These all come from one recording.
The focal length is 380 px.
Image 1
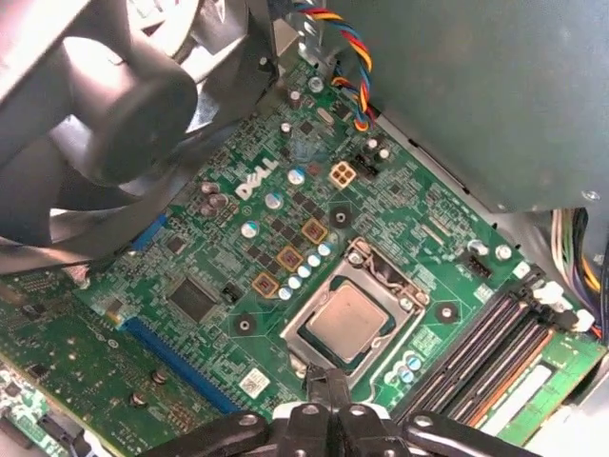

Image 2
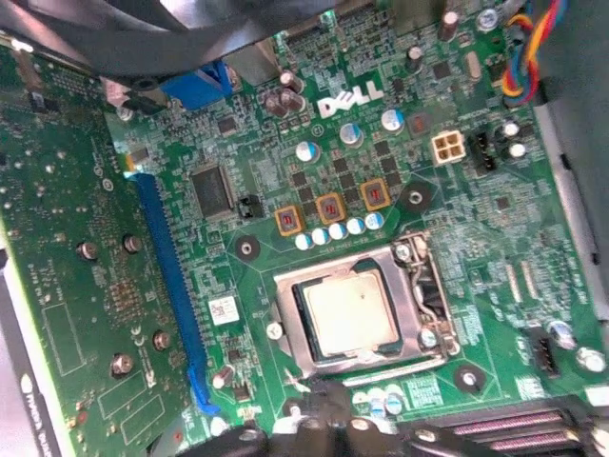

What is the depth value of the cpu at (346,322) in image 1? I'd estimate 7.5 in.
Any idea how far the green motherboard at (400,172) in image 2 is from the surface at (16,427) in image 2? Around 8.2 in.
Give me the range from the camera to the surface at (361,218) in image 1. Somewhere near 7.8 in.
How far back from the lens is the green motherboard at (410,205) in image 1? The camera is 7.8 in from the green motherboard at (410,205) in image 1.
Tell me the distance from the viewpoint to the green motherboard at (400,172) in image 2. Approximately 6.0 in.
